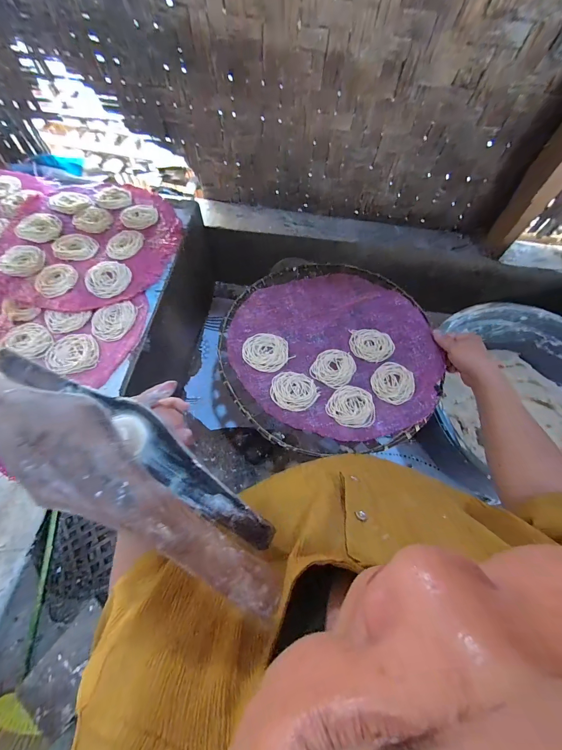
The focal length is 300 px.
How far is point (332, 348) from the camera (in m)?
0.52
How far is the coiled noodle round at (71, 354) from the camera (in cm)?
46.4
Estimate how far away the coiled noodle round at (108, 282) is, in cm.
53.1
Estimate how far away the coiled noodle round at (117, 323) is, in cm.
49.9
